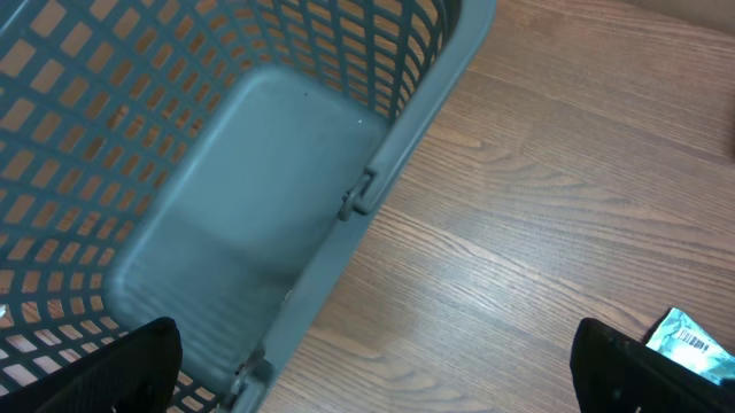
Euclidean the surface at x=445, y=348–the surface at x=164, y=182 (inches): 15
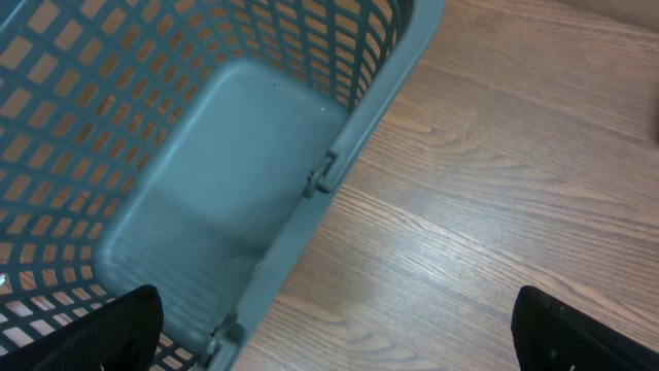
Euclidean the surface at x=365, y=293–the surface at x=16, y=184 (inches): 15
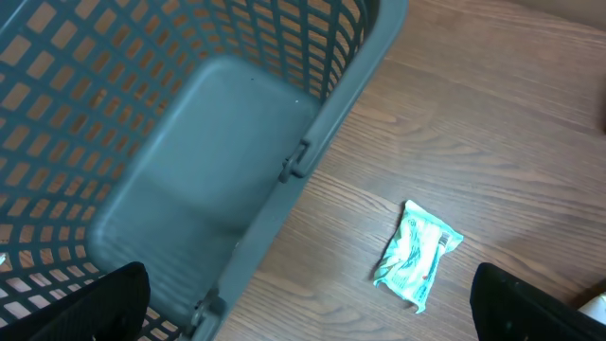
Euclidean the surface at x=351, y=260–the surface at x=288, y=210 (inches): 11
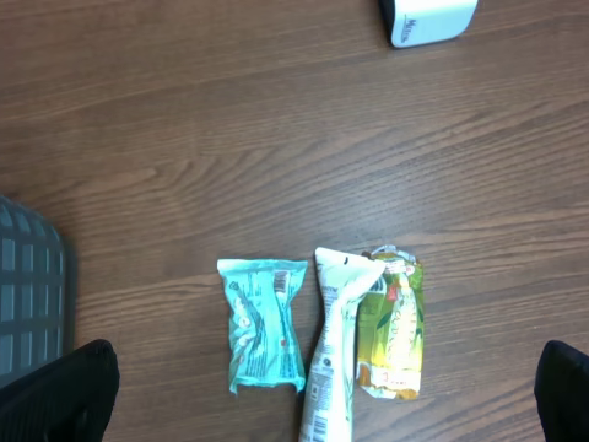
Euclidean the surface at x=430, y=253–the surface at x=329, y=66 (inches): 9
